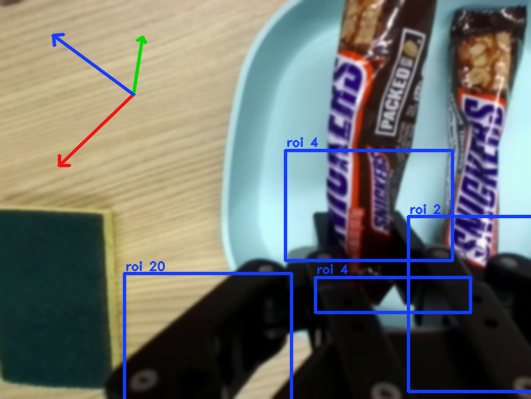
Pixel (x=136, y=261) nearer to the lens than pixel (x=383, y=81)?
no
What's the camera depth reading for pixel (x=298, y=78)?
roughly 21.7 cm
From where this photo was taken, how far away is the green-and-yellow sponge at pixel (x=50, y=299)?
roughly 24.4 cm
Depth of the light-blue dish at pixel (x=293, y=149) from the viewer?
roughly 22.5 cm
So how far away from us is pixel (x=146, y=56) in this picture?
roughly 22.7 cm
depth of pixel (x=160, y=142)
roughly 23.6 cm
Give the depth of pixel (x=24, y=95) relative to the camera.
roughly 24.1 cm
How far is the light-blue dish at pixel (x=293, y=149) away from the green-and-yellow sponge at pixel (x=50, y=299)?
roughly 16.7 cm
